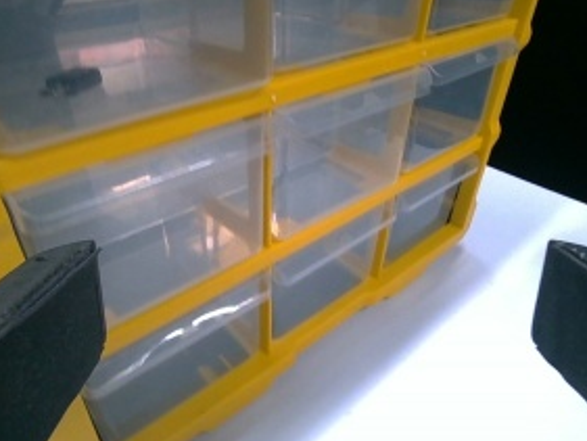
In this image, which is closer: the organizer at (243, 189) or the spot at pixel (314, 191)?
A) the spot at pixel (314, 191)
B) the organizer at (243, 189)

B

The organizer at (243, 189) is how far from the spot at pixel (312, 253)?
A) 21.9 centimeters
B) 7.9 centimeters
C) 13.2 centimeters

B

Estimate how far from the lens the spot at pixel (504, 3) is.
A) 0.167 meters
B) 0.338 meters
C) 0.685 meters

B

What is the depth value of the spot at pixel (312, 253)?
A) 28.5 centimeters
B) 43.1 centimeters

A

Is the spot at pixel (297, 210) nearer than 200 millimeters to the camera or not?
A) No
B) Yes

A

